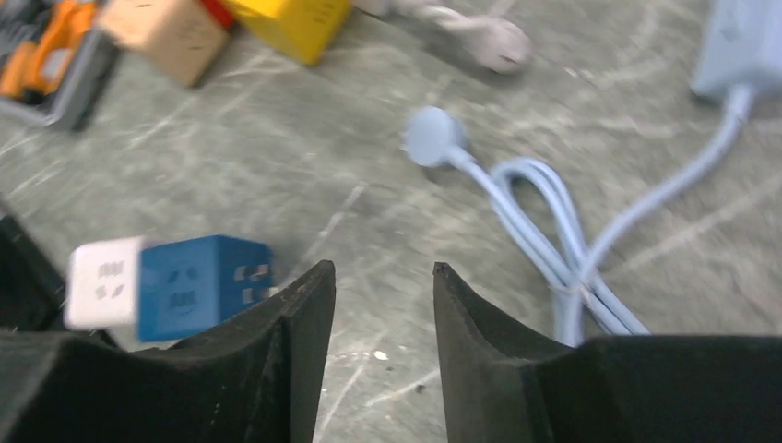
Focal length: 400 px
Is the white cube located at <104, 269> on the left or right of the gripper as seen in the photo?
Left
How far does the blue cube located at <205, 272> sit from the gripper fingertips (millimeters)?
139 millimetres
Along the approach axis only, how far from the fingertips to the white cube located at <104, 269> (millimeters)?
57 millimetres
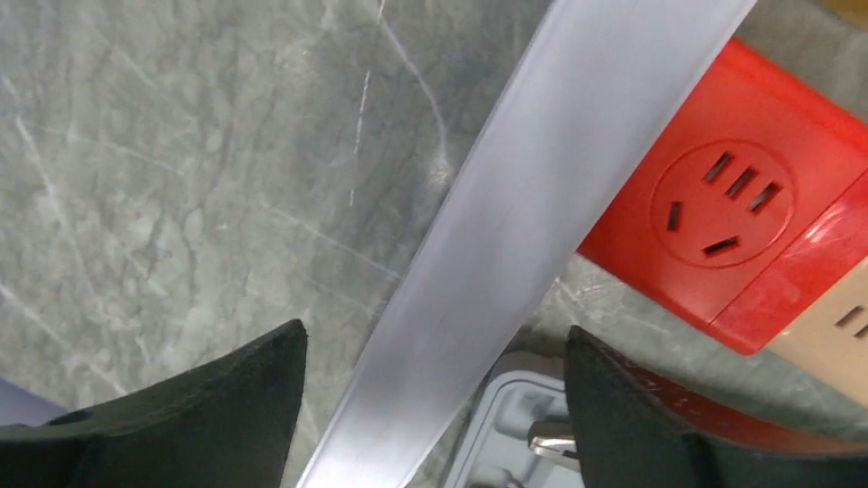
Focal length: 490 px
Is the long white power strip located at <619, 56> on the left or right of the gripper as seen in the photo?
Right
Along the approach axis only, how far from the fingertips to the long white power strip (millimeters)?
7 millimetres
